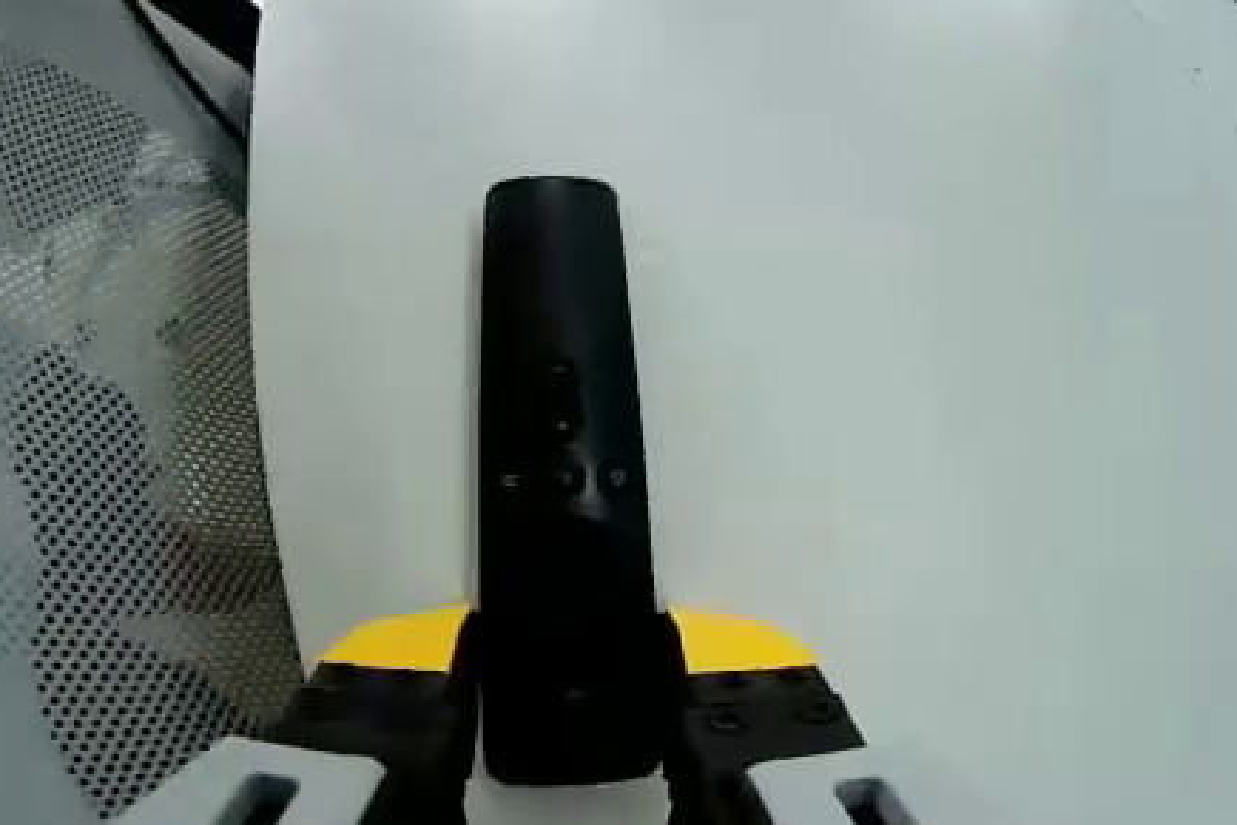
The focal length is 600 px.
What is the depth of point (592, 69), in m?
0.203
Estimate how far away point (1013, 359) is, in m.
0.142
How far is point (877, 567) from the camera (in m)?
0.123
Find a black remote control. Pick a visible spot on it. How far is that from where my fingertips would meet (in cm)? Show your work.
Where the fingertips would meet: at (617, 584), depth ~ 12.8 cm
Black remote control: at (578, 641), depth ~ 10.7 cm
Forward = object depth - fingertip depth = 10.7 - 12.8 = -2.1 cm
Right of the fingertips ~ -0.9 cm
Down from the fingertips ~ 0.4 cm
Straight-line distance = sqrt(forward**2 + right**2 + down**2) = sqrt((-2.1)**2 + (-0.9)**2 + 0.4**2) = 2.3 cm
